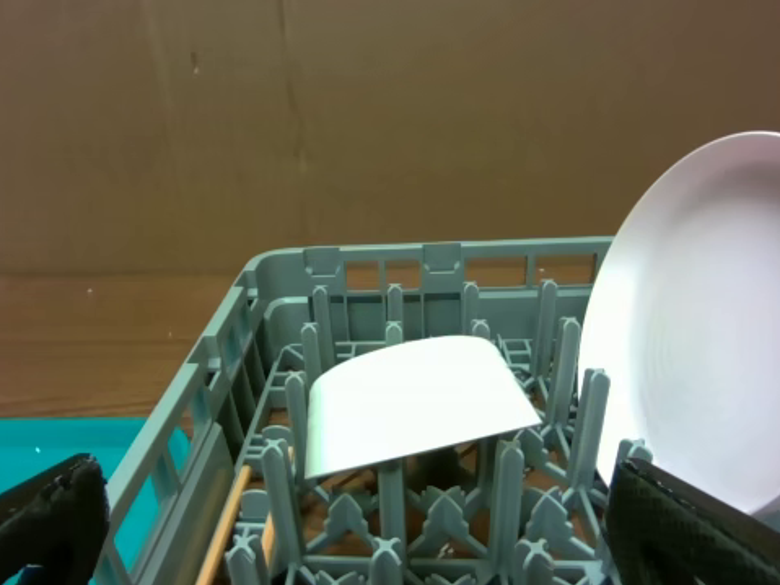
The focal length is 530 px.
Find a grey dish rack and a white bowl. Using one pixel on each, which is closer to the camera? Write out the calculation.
Grey dish rack: pixel (232, 398), depth ≈ 33.5 cm
White bowl: pixel (730, 341), depth ≈ 25.4 cm
Depths: 25.4 < 33.5
Closer: white bowl
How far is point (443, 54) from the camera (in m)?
0.534
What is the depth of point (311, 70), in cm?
55.5
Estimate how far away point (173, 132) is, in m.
0.599
